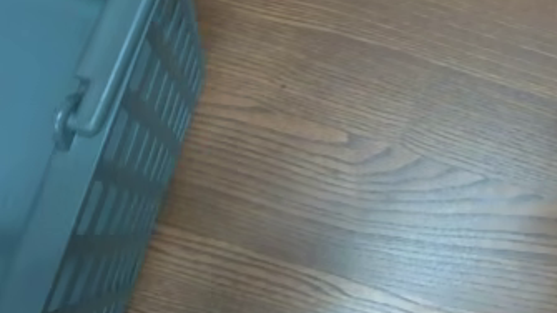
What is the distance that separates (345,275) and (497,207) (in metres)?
0.153

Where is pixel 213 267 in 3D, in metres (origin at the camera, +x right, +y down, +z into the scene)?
(-0.053, 0.094, 0.472)

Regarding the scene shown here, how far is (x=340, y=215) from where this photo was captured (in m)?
0.474

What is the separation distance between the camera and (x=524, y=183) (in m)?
0.471

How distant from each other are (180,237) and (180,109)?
117 mm

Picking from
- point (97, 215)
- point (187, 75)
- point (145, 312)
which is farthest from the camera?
point (145, 312)

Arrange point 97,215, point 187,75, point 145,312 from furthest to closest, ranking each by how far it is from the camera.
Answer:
1. point 145,312
2. point 187,75
3. point 97,215

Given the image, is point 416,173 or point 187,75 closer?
point 187,75

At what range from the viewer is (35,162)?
494 mm

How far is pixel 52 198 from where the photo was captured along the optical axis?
0.703ft

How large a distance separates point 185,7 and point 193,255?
21.5cm

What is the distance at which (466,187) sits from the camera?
0.473m

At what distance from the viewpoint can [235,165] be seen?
1.595 feet

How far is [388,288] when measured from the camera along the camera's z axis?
18.18 inches

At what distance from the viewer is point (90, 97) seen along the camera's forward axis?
21.0 cm

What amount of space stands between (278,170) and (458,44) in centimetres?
20.8

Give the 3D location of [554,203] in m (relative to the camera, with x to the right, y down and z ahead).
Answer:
(0.256, 0.044, 0.467)

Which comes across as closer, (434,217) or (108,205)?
(108,205)

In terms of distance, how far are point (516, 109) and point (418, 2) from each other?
0.139m

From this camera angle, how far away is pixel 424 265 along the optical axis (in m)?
0.463

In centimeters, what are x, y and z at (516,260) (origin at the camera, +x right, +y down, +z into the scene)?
(21.5, 9.4, 46.0)

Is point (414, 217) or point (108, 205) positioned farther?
point (414, 217)

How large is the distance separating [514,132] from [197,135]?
0.290 meters
